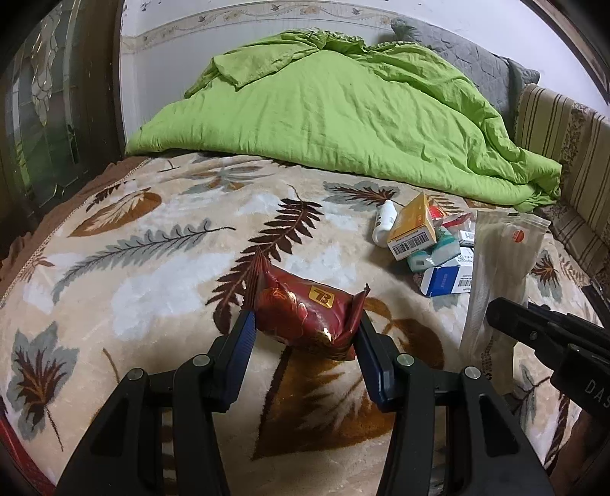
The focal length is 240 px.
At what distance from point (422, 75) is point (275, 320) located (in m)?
0.805

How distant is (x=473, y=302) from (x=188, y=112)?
0.630m

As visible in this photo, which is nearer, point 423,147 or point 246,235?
point 246,235

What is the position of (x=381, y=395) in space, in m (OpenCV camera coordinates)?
(0.027, 0.049, 0.067)

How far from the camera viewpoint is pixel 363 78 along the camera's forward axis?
0.505m

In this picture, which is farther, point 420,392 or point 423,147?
point 423,147

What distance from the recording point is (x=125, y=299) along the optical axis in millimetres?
169

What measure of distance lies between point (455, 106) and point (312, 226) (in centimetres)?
67.1

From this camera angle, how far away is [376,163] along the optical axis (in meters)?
0.446

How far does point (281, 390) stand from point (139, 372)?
9.3 centimetres

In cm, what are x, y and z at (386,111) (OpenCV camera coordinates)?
(20.6, -35.4, 48.1)

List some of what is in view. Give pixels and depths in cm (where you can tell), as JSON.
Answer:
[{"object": "white bottle", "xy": [383, 223], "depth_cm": 27.3}, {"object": "crumpled green quilt", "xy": [343, 115], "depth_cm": 46.8}, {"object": "striped cushion", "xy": [564, 152]}, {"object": "leaf-patterned blanket", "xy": [152, 267], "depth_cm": 20.6}, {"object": "dark red snack wrapper", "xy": [305, 311], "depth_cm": 10.3}]

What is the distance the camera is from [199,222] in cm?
26.9

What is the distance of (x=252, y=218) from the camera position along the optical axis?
0.270 meters

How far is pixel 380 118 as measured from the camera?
481mm

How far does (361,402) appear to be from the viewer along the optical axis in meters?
0.128

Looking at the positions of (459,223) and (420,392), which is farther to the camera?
(459,223)

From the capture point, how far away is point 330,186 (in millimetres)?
405
